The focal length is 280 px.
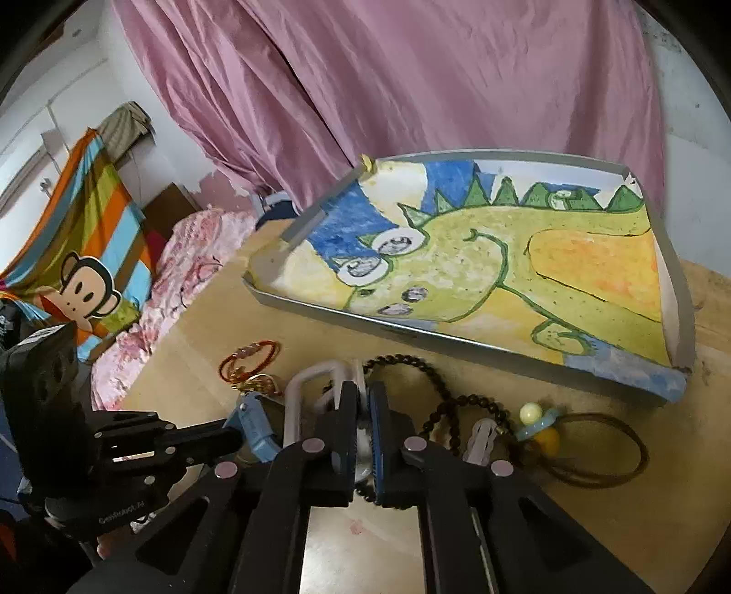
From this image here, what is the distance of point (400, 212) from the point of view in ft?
0.95

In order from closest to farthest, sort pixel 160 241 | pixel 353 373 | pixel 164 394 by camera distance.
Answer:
pixel 353 373 → pixel 164 394 → pixel 160 241

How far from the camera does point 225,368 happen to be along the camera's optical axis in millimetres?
245

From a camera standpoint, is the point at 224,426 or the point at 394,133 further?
the point at 394,133

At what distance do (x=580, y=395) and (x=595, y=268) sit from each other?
9.9 cm

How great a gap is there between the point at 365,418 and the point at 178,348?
0.32 m

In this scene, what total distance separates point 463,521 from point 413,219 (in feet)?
0.88

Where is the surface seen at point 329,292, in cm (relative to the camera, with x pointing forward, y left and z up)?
(24.4, 2.7, 2.3)

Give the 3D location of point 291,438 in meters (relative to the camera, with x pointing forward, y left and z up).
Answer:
(0.122, 0.033, -0.057)

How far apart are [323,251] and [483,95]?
0.60 m

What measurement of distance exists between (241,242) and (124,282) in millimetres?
1128

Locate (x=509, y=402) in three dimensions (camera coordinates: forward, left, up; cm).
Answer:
(13.1, -8.0, -4.5)

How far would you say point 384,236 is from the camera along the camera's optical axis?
0.888ft

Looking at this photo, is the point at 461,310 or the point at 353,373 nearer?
the point at 353,373

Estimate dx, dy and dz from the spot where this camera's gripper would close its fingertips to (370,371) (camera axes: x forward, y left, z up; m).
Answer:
(0.050, -0.005, 0.002)

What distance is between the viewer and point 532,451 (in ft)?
0.33

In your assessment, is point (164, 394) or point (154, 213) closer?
point (164, 394)

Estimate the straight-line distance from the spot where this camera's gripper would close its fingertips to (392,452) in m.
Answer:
0.05

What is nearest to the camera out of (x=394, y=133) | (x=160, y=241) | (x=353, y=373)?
(x=353, y=373)

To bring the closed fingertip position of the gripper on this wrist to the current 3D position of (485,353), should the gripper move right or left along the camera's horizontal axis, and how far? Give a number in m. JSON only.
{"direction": "right", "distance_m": 0.059}

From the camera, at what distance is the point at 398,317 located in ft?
0.63

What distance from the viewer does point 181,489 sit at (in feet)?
0.55

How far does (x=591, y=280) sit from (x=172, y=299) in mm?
1581

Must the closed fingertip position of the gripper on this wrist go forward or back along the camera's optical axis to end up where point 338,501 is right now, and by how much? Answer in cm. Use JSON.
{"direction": "back", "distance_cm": 6.3}

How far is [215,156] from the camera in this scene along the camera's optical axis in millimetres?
1035

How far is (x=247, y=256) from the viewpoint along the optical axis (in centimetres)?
39.5

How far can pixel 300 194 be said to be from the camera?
30.01 inches
